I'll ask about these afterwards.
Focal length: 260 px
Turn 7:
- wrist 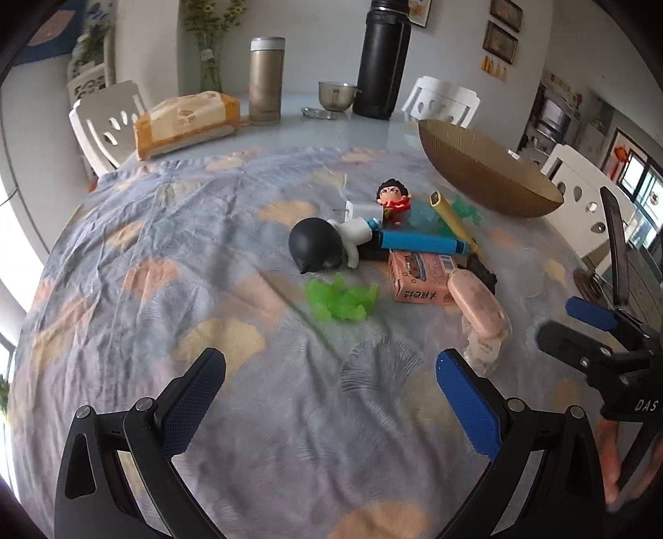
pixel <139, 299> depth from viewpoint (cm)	15.3
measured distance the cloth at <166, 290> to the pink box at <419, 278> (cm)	18.5
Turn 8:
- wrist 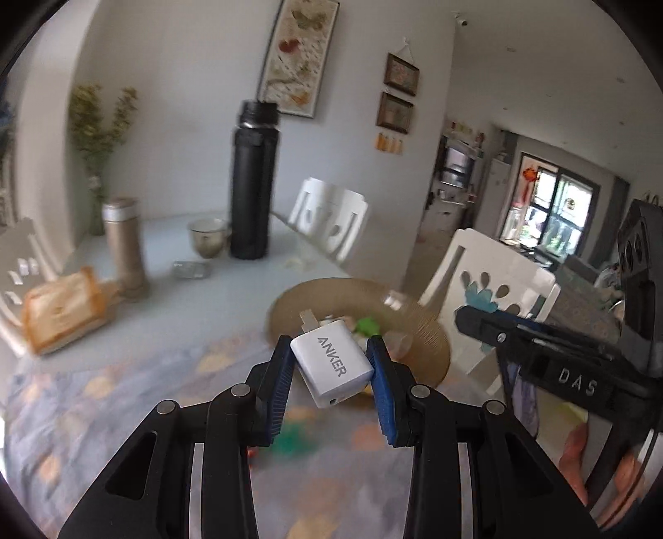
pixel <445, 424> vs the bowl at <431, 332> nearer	pixel <445, 424>
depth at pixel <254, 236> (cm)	58.4
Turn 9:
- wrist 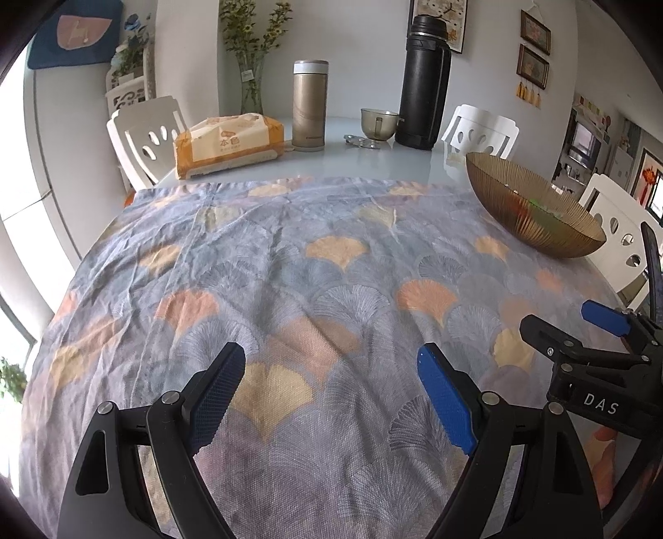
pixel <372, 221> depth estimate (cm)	27.5
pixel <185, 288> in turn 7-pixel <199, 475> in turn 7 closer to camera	pixel <199, 475> in turn 7
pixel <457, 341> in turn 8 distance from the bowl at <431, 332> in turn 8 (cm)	36.7
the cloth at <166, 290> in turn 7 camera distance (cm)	16.1
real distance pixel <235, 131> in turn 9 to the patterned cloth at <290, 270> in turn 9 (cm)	31.2
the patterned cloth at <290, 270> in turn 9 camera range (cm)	20.8
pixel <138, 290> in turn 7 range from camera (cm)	15.8
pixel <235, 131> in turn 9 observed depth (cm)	36.0
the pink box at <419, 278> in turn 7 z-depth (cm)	17.4
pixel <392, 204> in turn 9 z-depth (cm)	30.8
